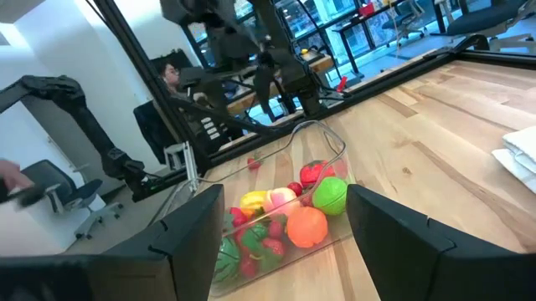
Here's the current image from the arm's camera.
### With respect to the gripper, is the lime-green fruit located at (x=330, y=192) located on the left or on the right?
Right for the lime-green fruit located at (x=330, y=192).

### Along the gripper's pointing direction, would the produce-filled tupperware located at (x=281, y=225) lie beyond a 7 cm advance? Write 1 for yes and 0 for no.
1

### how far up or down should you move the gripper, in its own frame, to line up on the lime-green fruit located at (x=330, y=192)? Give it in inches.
Move 3.8 in down.

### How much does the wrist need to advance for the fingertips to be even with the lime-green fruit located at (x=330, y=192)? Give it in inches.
6.8 in forward.

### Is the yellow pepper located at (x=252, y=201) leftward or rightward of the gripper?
My answer: left.

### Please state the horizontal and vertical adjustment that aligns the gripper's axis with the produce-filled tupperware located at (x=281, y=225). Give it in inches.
Go 0.3 in right and 5.3 in down.

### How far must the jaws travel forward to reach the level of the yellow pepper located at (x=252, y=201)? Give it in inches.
Looks like 9.0 in.

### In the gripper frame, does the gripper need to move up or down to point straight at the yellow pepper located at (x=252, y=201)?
Move the gripper down.

